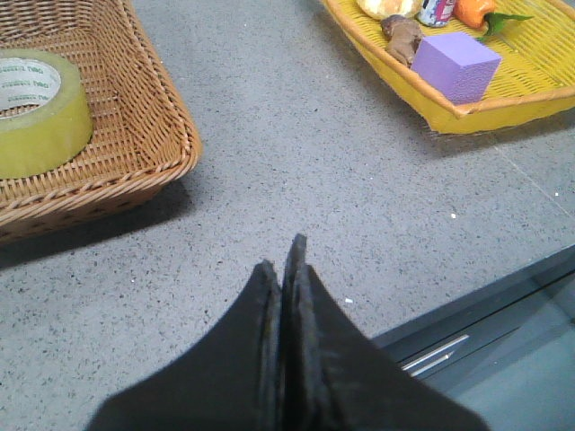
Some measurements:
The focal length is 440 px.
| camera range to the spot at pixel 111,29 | 457mm |
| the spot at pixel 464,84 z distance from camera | 448mm |
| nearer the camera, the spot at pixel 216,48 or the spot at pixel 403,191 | the spot at pixel 403,191 |
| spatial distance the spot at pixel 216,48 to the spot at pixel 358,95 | 184mm |
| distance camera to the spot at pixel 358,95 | 506mm |
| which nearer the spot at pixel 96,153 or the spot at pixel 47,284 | the spot at pixel 47,284 |
